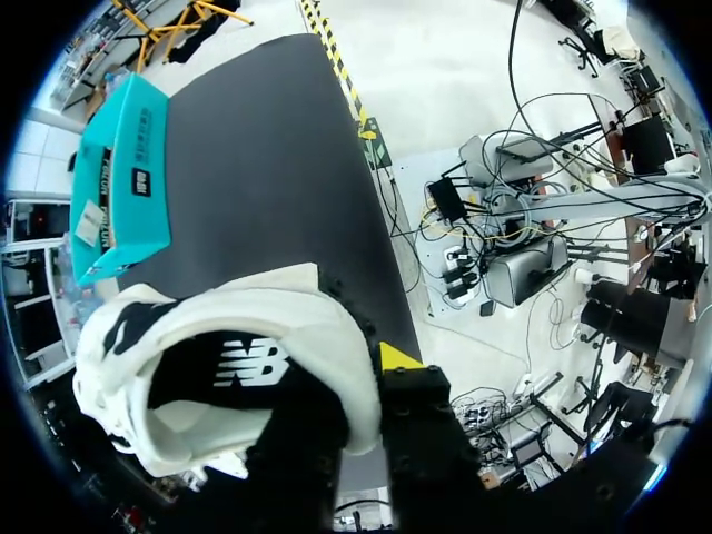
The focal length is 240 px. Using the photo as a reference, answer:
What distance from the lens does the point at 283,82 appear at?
1.124 feet

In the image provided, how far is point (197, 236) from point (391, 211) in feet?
2.958

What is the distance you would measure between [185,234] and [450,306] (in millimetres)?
1098

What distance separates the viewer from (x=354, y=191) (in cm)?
36.9

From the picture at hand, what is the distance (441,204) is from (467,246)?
0.772 feet

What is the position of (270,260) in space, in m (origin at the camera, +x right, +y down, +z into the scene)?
(-0.152, -0.002, 0.374)

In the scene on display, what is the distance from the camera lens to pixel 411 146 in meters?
1.097

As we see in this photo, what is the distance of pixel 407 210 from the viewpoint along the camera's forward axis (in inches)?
40.81

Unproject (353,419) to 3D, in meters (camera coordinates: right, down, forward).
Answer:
(-0.003, 0.056, 0.069)

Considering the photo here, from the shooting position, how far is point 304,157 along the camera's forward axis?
1.183 ft

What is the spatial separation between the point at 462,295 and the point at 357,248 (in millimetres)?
819

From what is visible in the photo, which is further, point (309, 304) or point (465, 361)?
point (465, 361)

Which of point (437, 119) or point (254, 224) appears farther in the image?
point (437, 119)

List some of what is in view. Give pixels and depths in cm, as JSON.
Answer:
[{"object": "shoe", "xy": [221, 323], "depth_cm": 7.9}]

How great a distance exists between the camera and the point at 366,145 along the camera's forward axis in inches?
43.23

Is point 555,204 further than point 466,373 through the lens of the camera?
No

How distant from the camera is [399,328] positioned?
15.46 inches

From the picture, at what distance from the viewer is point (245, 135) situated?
1.151 feet
